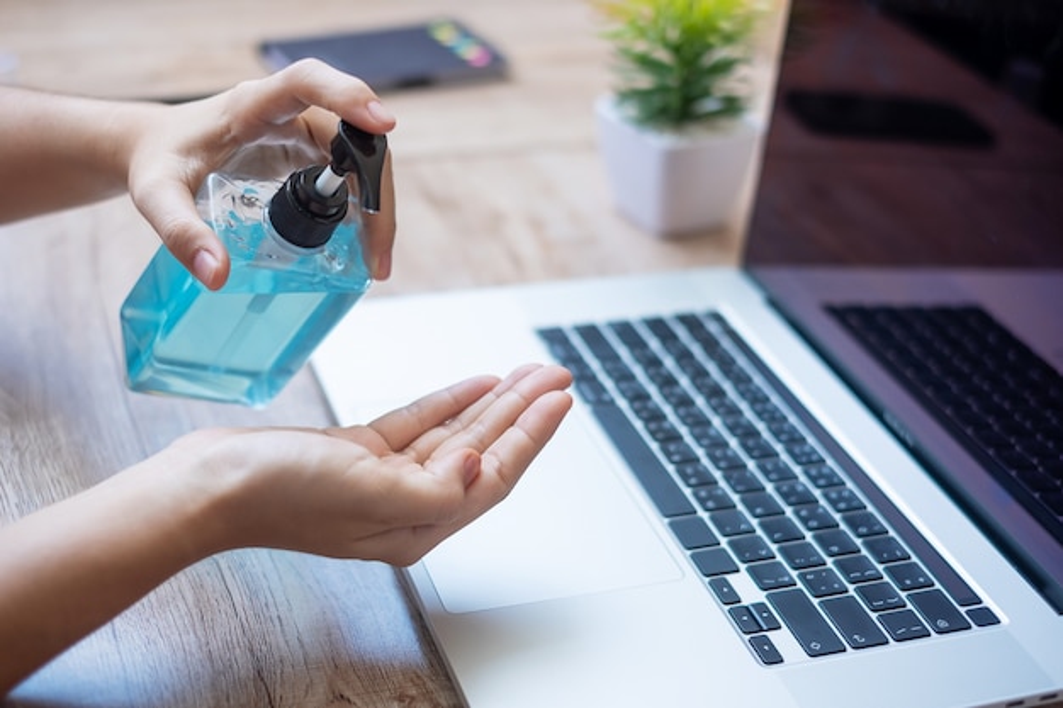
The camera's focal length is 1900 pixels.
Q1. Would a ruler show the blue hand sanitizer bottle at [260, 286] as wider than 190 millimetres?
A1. No.

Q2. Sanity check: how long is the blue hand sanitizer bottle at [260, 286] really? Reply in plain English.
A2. A ruler laid along the blue hand sanitizer bottle at [260, 286] would read about 160 millimetres.

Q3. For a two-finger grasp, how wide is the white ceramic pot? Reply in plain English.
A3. Side to side, the width of the white ceramic pot is about 88 millimetres.

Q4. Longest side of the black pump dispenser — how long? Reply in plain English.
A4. In the real world, the longest dimension of the black pump dispenser is about 64 millimetres.

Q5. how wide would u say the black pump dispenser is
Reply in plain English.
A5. In reality, the black pump dispenser is 32 millimetres wide.

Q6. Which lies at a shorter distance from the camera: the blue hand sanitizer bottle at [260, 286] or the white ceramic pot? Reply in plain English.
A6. Out of the blue hand sanitizer bottle at [260, 286] and the white ceramic pot, closest to the camera is the blue hand sanitizer bottle.

